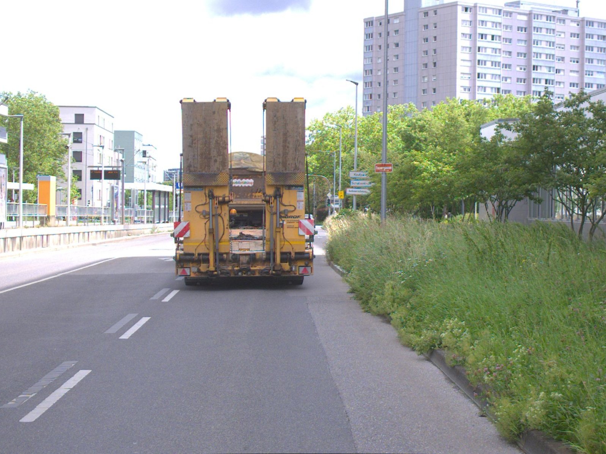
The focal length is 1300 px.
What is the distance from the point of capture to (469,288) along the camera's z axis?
13.8 metres

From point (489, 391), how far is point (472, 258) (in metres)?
7.61

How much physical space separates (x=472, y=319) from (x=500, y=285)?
114 inches

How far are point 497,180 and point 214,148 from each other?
14.5 metres

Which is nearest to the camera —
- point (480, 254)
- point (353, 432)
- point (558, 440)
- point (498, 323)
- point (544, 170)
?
point (558, 440)

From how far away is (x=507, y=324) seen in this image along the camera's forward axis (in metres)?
12.2

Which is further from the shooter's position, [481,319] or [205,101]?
[205,101]

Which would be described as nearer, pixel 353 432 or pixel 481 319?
pixel 353 432

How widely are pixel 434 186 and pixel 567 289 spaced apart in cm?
3200

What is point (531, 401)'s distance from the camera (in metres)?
8.38

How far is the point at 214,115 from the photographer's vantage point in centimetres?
2300

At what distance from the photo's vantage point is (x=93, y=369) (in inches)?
488

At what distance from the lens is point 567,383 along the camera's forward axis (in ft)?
25.3

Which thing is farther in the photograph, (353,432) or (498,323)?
(498,323)

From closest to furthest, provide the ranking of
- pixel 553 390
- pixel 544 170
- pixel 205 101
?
pixel 553 390 → pixel 205 101 → pixel 544 170

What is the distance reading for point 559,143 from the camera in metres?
26.9

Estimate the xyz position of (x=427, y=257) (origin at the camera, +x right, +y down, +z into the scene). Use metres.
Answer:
(1.58, 0.39, 16.46)

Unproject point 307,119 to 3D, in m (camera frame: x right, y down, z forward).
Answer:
(0.08, -1.91, 23.15)

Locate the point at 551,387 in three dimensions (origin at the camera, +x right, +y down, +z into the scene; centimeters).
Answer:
(157, 101, 821)

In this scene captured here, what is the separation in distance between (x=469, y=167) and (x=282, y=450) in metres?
30.1

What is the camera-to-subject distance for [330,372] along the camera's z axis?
12120mm

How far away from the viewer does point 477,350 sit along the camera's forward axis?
1095cm

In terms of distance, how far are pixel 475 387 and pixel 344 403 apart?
3.51ft
